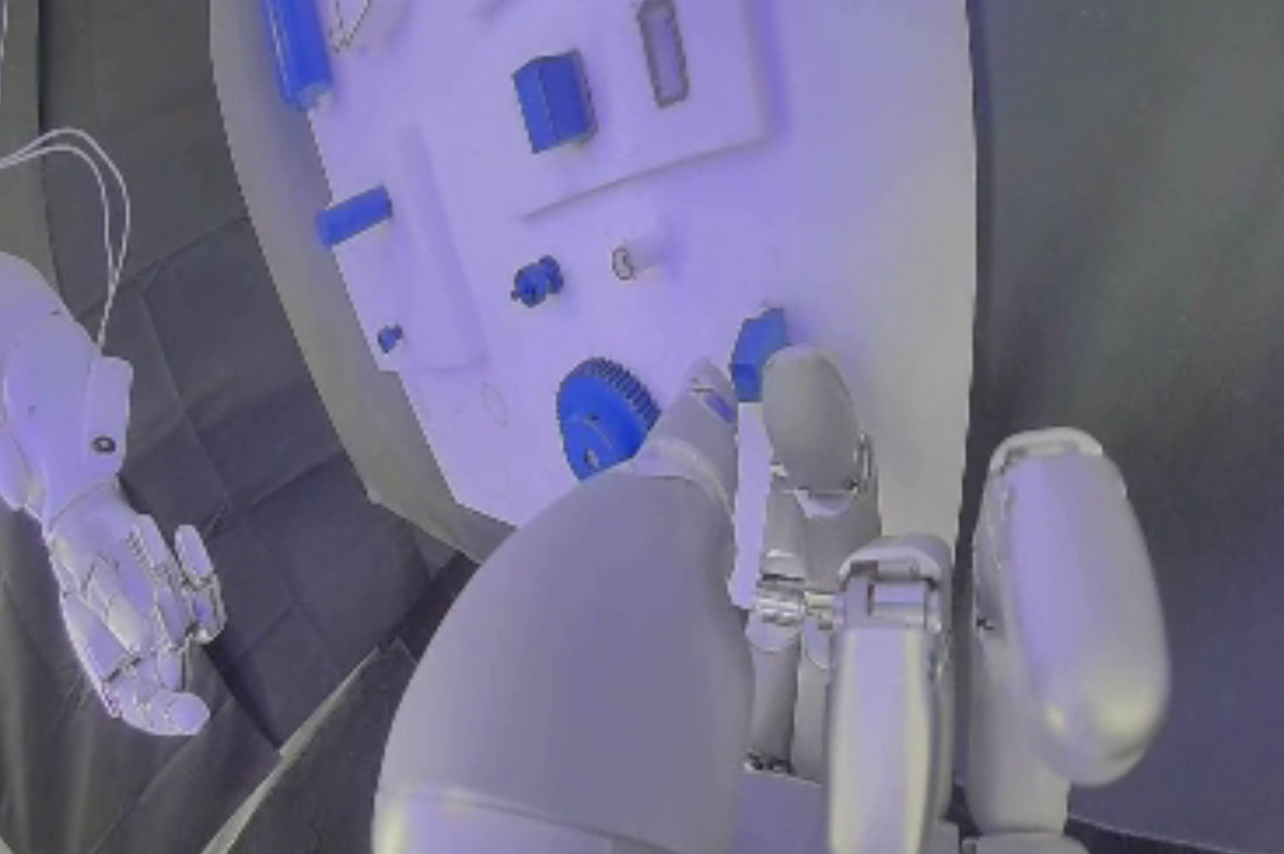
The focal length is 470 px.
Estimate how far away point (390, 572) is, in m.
1.108
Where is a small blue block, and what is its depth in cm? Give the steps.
Pixel: (558, 106)
Endpoints: (543, 56), (566, 141)
Size in the image = √((566 − 543)² + (141 − 56)²) = 88 px
True size ≈ 2.3 cm
Distance = focal length × true size / size in the image = 470 × 2.3 / 88 = 12.3 cm
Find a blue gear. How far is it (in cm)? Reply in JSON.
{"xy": [603, 404], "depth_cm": 19.0}
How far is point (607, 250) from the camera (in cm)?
16.3
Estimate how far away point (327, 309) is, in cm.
37.7
